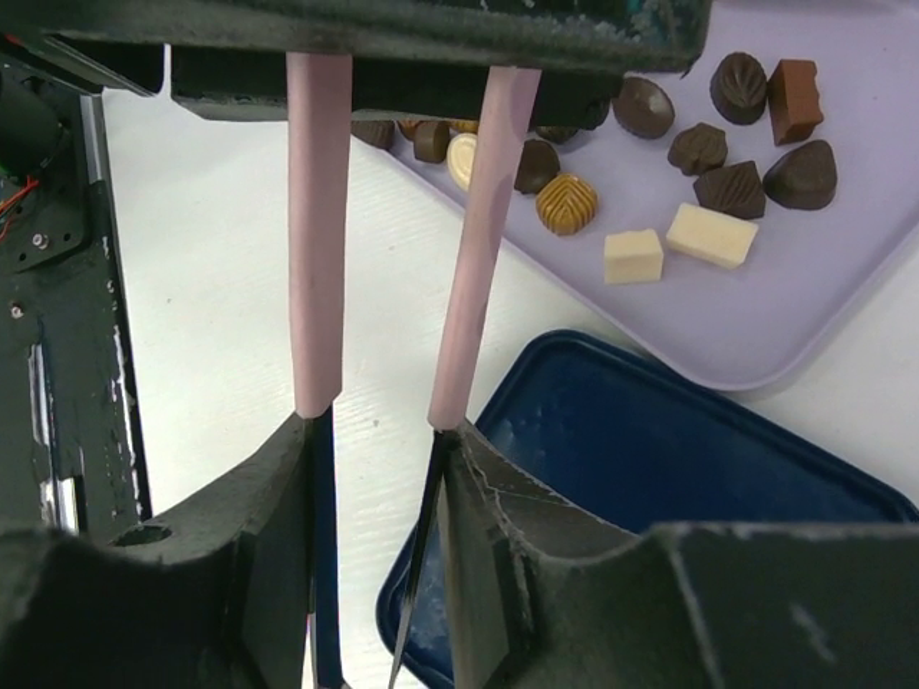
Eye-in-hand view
If this photo were cut into a left photo and a right photo, which one, left or right, would the dark blue lid mostly fit into?
Right
Suppose the gripper grabbed at its current spot and missed the dark blue lid; from the camera's view, was the miss to the left or right of the dark blue lid?
Left
